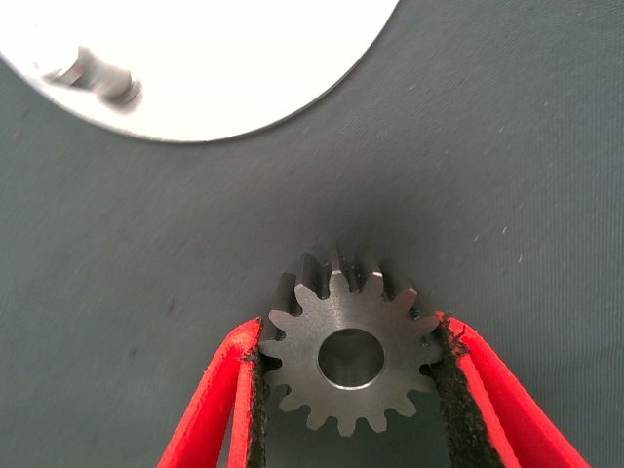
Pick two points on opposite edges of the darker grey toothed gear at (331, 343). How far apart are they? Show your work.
True span ≈ 3.9 cm
Endpoints: (260, 349), (431, 337)
Span in pixels = sqrt((431 - 260)^2 + (349 - 337)^2) = 171 px
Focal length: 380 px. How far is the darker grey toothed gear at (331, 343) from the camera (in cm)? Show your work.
Depth = focal length * true span / span in pixels = 380 * 3.9 / 171 = 8.7 cm
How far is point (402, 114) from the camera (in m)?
0.112
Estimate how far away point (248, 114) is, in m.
0.108
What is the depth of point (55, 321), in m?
0.132
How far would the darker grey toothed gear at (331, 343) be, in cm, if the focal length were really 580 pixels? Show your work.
Depth = focal length * true span / span in pixels = 580 * 3.9 / 171 = 13.2 cm
